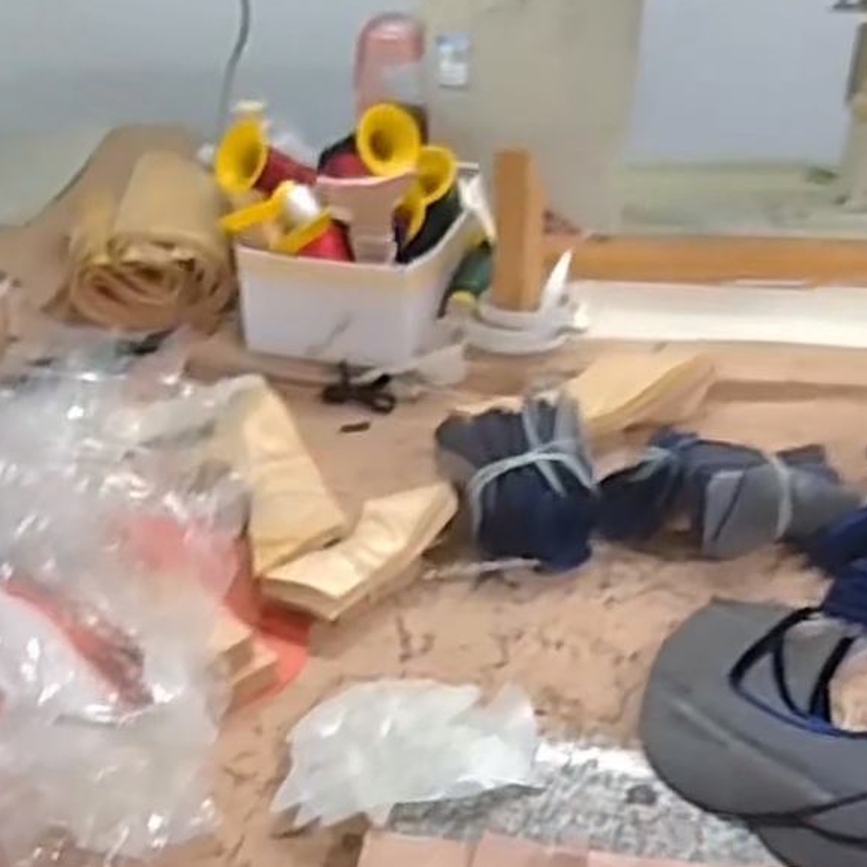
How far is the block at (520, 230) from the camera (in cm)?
91.3
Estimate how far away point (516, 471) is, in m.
0.743
